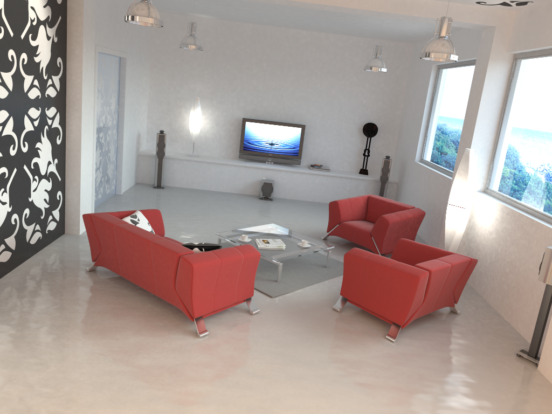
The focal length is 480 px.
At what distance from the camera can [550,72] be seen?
208 inches

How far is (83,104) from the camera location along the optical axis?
6.19 meters

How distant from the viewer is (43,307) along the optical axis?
4.48 meters

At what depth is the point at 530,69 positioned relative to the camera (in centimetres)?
570

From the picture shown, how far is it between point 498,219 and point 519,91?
5.26 ft

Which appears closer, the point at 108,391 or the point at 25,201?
the point at 108,391

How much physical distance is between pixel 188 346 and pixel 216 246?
963 mm

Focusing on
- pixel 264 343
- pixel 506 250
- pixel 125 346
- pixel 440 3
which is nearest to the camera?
pixel 125 346

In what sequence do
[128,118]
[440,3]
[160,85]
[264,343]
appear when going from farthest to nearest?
[160,85], [128,118], [440,3], [264,343]

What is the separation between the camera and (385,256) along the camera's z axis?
22.4ft

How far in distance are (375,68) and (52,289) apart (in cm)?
566

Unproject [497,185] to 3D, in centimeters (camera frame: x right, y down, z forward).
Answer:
(286, -28, 618)

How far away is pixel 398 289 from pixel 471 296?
1.90m

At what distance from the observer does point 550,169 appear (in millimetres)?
5095

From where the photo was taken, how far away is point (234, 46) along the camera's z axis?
10077 millimetres

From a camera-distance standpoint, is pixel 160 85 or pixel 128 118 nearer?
pixel 128 118

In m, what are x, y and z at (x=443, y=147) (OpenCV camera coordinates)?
(2.86, -1.01, 8.14)

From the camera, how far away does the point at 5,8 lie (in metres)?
4.52

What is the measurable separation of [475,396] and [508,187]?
298cm

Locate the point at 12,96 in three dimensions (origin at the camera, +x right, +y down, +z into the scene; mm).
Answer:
(-2657, -1112, 4823)

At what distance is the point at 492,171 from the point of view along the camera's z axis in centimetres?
634

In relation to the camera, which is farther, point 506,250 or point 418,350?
point 506,250

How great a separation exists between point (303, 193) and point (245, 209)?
5.79 feet
